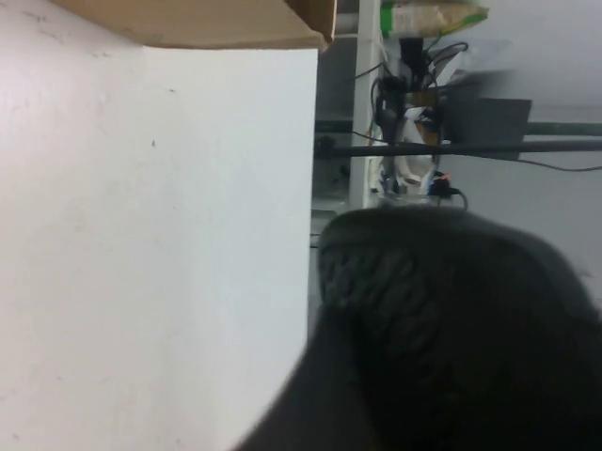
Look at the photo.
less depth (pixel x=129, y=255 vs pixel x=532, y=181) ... pixel x=129, y=255
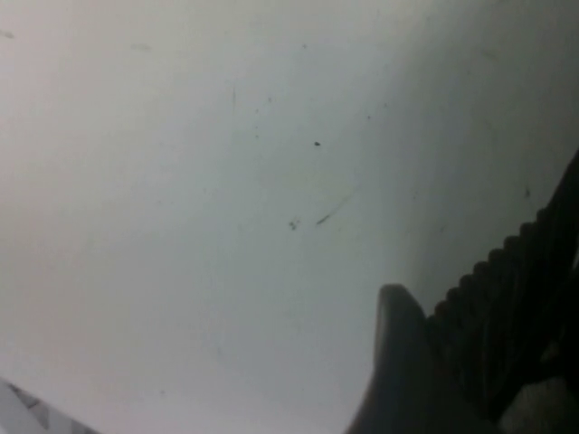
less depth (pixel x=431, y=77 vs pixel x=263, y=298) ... pixel x=431, y=77
